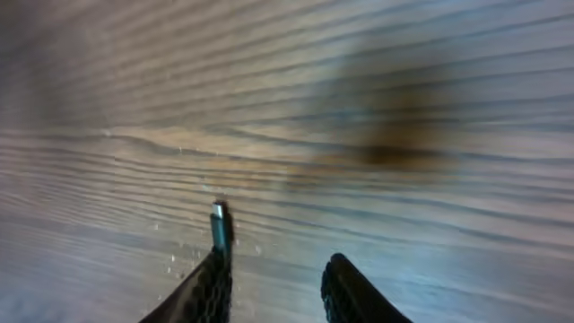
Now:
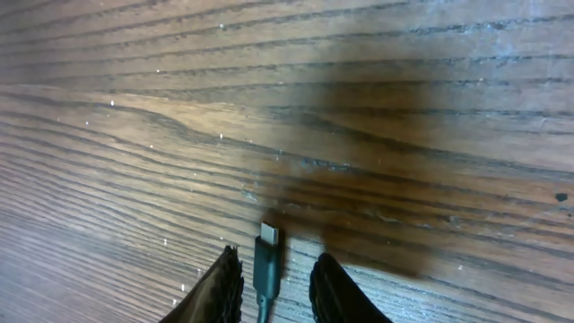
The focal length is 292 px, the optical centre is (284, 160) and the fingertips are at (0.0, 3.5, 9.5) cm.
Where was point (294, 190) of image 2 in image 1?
[229, 179]
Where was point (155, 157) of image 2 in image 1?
[141, 168]
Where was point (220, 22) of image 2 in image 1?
[168, 75]
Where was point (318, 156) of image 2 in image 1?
[240, 154]
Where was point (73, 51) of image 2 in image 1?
[81, 102]
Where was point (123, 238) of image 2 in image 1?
[127, 228]
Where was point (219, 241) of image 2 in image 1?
[190, 221]
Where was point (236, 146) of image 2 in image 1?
[190, 154]
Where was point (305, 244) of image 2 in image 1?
[242, 214]
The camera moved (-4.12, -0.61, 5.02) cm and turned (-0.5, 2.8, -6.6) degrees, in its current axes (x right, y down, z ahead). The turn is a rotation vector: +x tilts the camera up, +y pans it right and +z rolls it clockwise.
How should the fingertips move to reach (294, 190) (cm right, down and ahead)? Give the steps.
In image 1: (229, 179)
Lens distortion: small
With the camera's turn undone = (229, 179) rotated by (0.5, -2.8, 6.6) degrees = (212, 169)
Disparity in x = 212 - 294 = -82 px
Pixels from centre = 212 - 284 = -72 px
Depth = (focal length * move right - pixels from centre * move ahead) / disparity = (292 * (-4.12) - (-72) * 5.02) / (-82) = (-1203.04 - (-361.44)) / (-82) = -841.6 / (-82) = 10.3 cm
Right of the camera = (x - centre x) * depth / focal length = (294 - 284) * 10.3 / 292 = 0.4 cm
Down from the camera = (y - centre y) * depth / focal length = (190 - 160) * 10.3 / 292 = 1.1 cm
Offset = (right, down, depth) - fingertips = (0.4, 1.1, 10.3) - (0.0, 3.5, 9.5) = (0.4, -2.4, 0.8) cm
Is that point where the fingertips would close? no
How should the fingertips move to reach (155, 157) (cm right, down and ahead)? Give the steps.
In image 1: (141, 168)
Lens distortion: small
With the camera's turn undone = (141, 168) rotated by (0.5, -2.8, 6.6) degrees = (123, 148)
Disparity in x = 123 - 155 = -32 px
Pixels from centre = 123 - 284 = -161 px
Depth = (focal length * move right - pixels from centre * move ahead) / disparity = (292 * (-4.12) - (-161) * 5.02) / (-32) = (-1203.04 - (-808.22)) / (-32) = -394.82 / (-32) = 12.3 cm
Right of the camera = (x - centre x) * depth / focal length = (155 - 284) * 12.3 / 292 = -5.4 cm
Down from the camera = (y - centre y) * depth / focal length = (157 - 160) * 12.3 / 292 = -0.1 cm
Offset = (right, down, depth) - fingertips = (-5.4, -0.1, 12.3) - (0.0, 3.5, 9.5) = (-5.4, -3.6, 2.8) cm
Is that point where the fingertips would close? no
